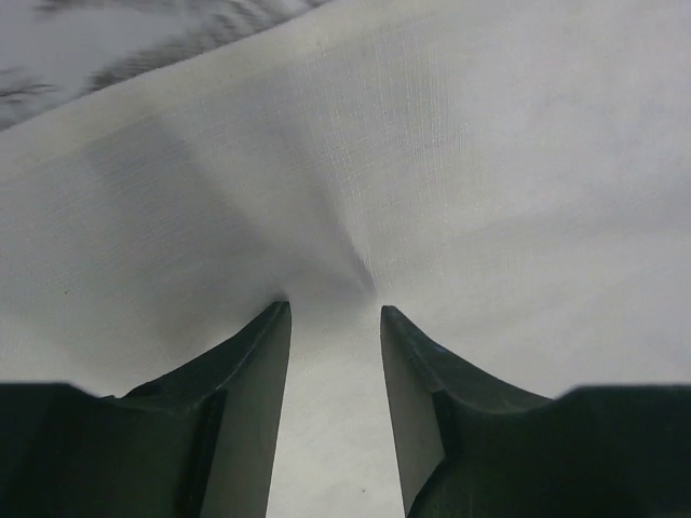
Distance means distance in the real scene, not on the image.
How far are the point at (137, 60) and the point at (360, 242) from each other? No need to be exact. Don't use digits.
eight centimetres
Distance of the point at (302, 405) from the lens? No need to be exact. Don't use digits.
eighteen centimetres
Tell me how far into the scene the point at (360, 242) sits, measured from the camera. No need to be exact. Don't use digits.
fifteen centimetres
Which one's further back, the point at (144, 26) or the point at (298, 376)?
the point at (298, 376)
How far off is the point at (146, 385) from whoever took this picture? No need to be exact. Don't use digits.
eight centimetres
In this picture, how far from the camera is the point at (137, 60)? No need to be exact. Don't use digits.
ten centimetres
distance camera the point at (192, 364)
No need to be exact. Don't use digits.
nine centimetres
